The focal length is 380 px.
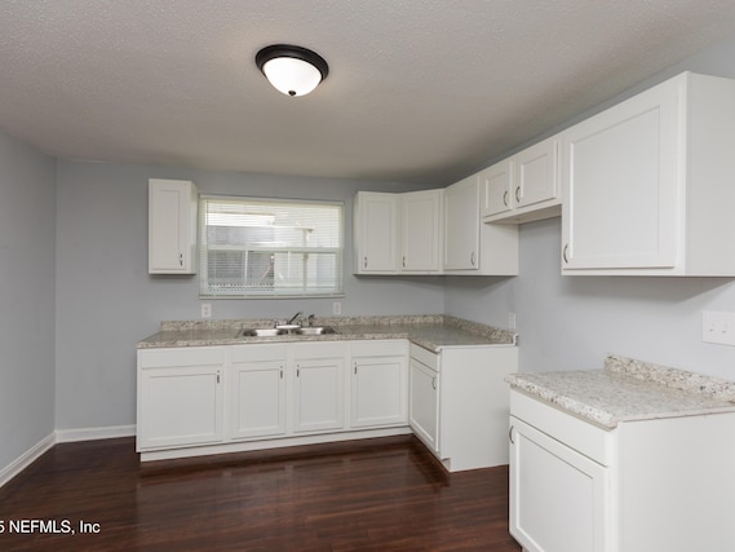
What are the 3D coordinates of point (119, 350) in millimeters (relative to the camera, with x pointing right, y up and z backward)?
(-2104, -635, -3284)

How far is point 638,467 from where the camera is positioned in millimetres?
1377

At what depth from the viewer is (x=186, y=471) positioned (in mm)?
2699

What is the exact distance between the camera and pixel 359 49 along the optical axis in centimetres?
159

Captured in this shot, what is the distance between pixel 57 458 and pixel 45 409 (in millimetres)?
402

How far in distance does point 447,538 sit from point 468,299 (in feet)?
6.38

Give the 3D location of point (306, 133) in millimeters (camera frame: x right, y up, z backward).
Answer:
(-399, 937, -2541)

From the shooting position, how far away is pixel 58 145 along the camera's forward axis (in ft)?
9.24

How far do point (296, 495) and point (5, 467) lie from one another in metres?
1.94

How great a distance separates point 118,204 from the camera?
328 cm

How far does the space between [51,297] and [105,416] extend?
107cm

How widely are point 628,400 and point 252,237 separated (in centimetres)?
306

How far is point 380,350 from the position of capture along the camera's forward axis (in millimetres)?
3198

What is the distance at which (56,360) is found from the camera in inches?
125

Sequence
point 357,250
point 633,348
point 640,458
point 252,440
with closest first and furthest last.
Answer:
point 640,458 < point 633,348 < point 252,440 < point 357,250

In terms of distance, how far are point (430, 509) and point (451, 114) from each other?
90.9 inches

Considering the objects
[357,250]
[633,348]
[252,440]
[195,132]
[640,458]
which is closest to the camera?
[640,458]

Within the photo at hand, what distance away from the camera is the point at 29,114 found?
2269mm

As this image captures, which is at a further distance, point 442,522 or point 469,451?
point 469,451

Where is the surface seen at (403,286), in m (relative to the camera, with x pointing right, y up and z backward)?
(0.37, -0.10, -3.92)

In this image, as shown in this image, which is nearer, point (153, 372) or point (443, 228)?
point (153, 372)

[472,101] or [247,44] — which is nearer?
[247,44]

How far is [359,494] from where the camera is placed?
2391 mm
